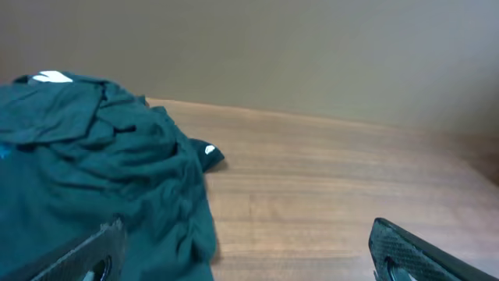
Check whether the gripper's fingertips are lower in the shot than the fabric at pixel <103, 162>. Yes.
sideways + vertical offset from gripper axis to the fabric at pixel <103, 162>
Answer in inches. 6.9 inches left; 3.3 inches down.
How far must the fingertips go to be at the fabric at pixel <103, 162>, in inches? Roughly 10.6 inches.
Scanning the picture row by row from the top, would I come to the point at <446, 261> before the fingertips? No.
